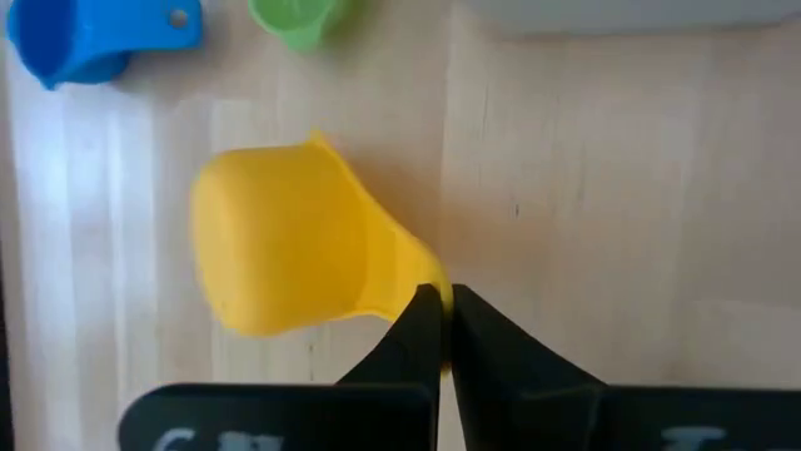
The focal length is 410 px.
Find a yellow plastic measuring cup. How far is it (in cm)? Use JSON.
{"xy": [309, 261], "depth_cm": 14.3}
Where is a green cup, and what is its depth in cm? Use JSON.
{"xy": [298, 19], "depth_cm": 19.0}
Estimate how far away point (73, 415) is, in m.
0.31
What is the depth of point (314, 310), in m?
0.15
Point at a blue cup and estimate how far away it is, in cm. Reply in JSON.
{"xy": [84, 30], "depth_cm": 21.9}
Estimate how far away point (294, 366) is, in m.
0.22
